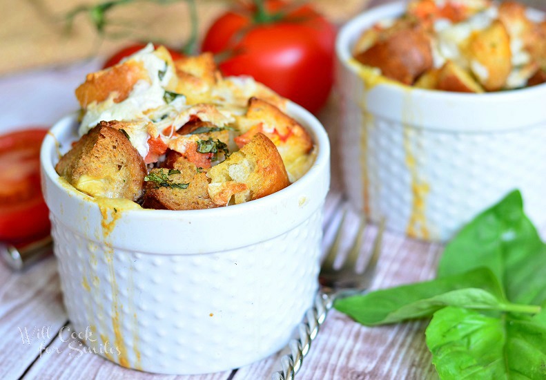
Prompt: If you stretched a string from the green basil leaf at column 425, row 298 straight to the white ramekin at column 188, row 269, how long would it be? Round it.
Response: roughly 10 cm

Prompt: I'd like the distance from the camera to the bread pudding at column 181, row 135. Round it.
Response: roughly 37 cm

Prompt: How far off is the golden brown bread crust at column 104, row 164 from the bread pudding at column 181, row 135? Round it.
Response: roughly 3 cm

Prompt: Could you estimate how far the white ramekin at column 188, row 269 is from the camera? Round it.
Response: roughly 35 cm

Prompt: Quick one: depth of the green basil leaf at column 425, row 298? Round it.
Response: roughly 39 cm

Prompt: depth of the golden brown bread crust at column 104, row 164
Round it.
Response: roughly 36 cm

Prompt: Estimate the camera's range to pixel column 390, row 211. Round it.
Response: roughly 47 cm

